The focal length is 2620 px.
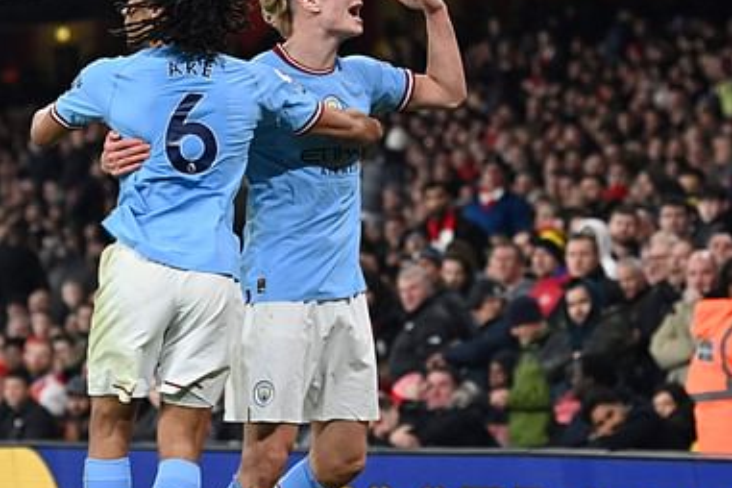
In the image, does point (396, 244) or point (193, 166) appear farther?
point (396, 244)

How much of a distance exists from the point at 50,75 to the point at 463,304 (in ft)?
71.5

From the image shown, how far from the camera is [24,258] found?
71.6 ft

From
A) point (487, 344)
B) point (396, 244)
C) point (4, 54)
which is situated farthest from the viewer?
point (4, 54)

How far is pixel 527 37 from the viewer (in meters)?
24.4

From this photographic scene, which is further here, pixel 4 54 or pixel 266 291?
pixel 4 54

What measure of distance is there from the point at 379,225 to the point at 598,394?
710 centimetres

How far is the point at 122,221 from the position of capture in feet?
26.1

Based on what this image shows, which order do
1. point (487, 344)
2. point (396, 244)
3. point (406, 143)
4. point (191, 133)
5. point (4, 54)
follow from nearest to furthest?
point (191, 133), point (487, 344), point (396, 244), point (406, 143), point (4, 54)

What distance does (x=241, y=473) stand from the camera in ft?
27.8

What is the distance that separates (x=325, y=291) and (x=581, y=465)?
2081 millimetres

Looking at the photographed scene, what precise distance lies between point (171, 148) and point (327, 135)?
20.1 inches

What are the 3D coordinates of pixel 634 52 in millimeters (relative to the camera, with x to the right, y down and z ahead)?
(2192, -1558, 21362)

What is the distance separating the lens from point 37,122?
788 cm

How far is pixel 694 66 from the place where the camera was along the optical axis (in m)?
20.1

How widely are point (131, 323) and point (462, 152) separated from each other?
13.2 metres

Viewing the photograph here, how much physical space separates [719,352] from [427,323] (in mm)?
3867

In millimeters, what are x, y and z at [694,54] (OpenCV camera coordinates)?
(2545, -1467, 20319)

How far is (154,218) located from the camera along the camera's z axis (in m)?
7.88

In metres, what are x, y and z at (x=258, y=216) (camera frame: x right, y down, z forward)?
(-0.35, -0.09, 8.46)

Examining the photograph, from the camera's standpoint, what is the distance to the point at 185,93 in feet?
25.8

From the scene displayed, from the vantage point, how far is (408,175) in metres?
21.4

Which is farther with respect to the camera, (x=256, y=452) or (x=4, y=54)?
(x=4, y=54)
